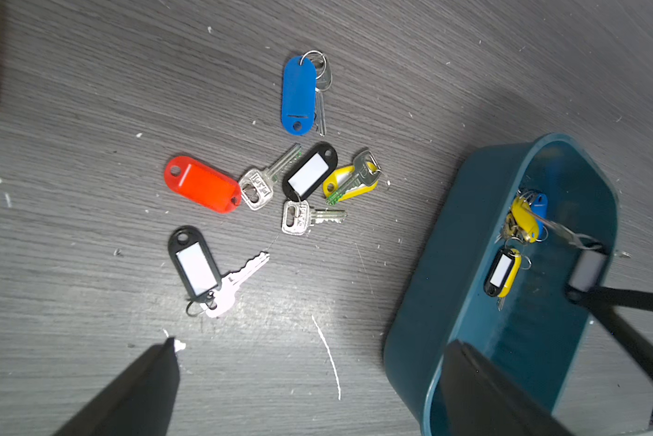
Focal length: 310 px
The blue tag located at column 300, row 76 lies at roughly 0.210 meters from the camera.
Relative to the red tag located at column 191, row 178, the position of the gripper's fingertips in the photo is lower.
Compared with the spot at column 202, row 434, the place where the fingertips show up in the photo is higher.
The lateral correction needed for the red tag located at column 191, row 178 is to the left.
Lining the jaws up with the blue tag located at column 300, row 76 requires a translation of 0.001 meters left and 0.055 meters up.
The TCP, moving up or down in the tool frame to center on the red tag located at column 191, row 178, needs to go 0.006 meters up.
